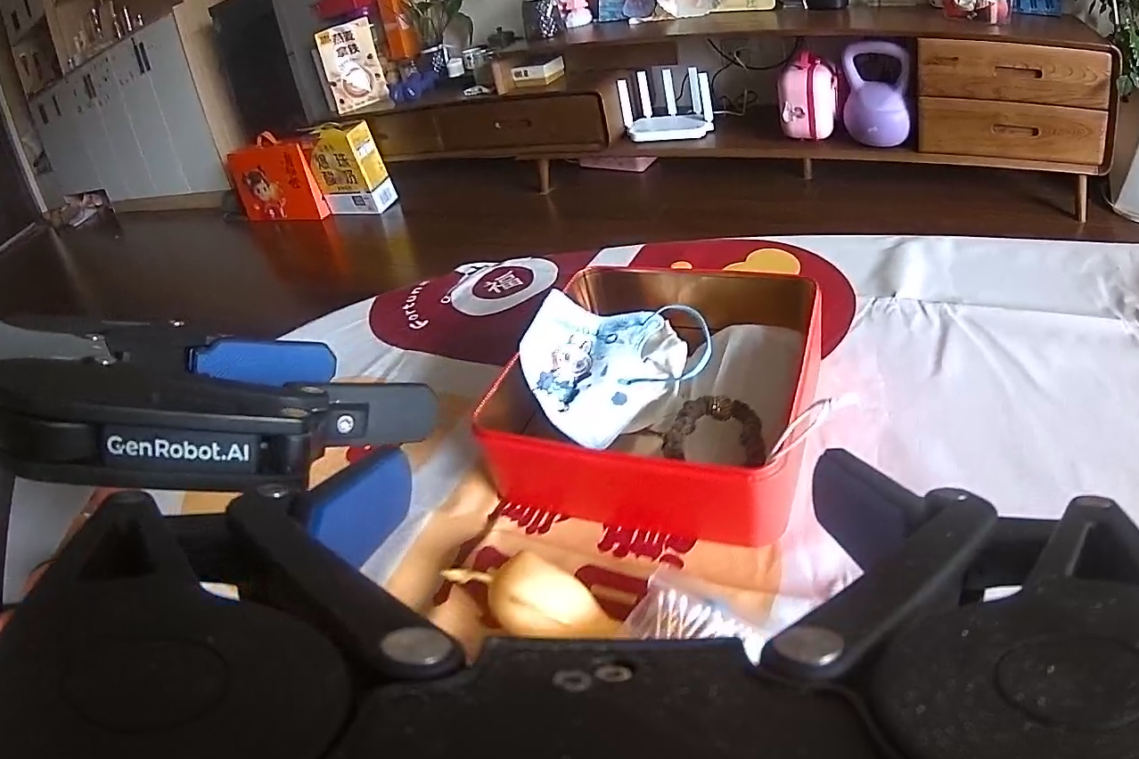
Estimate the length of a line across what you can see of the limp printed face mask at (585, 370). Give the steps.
Actual size ≈ 9.9 cm
Edge pixels: (521, 363), (677, 382)
Size in pixels = √((677 − 521)² + (382 − 363)²) = 157 px
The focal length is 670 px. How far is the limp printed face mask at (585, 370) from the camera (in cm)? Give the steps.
Distance from the camera = focal length × actual size ÷ size in pixels = 670 × 9.9 ÷ 157 = 42.2 cm
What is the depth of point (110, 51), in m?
2.463
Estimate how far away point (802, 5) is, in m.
1.640
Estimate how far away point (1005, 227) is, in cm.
140.3
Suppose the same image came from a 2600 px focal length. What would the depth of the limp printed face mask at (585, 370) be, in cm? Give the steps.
Distance from the camera = focal length × actual size ÷ size in pixels = 2600 × 9.9 ÷ 157 = 163.9 cm
